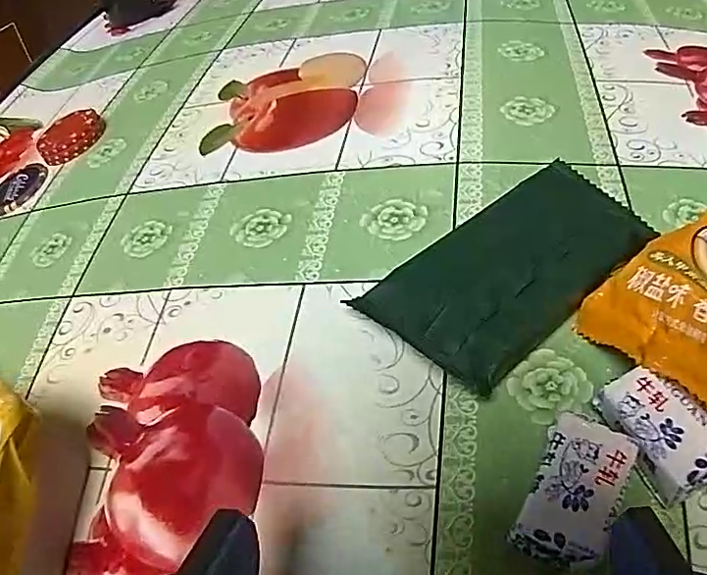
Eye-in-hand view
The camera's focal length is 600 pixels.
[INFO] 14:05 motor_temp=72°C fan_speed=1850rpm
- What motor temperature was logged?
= 72°C
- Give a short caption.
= Wrapped snacks on a fruit-print tablecloth
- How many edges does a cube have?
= 12 edges
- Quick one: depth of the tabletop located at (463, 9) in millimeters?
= 322
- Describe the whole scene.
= A table is covered with a green and white cloth printed with fruit and flowers. A plain dark green packet lies near an orange packet and two small white wrapped candies, with part of something yellow at the left edge. Two dark gripper tips show at the bottom.
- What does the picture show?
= Several wrapped packets and small candies lie on a table with a fruit-patterned cover, seen from above a gripper.
